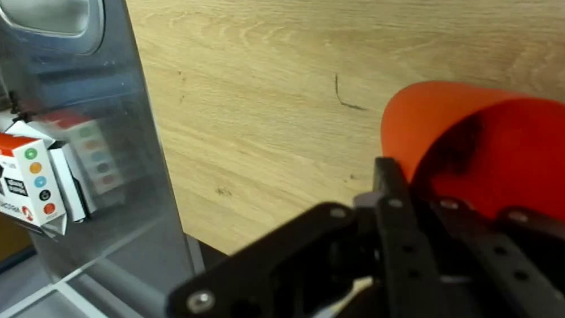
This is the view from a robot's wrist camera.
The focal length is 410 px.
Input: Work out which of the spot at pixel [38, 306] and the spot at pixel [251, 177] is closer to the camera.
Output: spot at pixel [251, 177]
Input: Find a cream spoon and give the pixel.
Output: not visible
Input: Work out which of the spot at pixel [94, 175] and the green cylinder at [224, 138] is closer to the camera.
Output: not found
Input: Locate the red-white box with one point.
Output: [20, 177]
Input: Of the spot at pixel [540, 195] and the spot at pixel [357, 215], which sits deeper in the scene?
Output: spot at pixel [540, 195]
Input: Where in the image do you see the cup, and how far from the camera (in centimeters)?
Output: [526, 160], 18.5 cm
